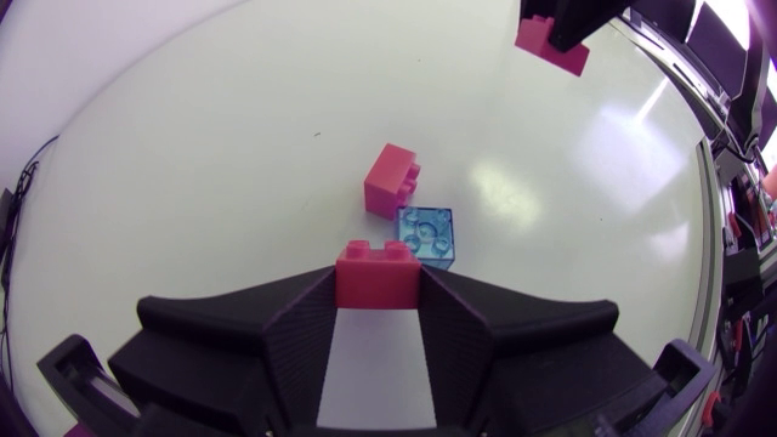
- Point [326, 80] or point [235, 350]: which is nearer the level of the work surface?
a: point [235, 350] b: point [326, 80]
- b
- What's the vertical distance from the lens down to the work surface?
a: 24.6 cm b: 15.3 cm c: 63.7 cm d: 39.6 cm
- b
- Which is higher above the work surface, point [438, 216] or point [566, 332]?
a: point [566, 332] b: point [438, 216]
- a
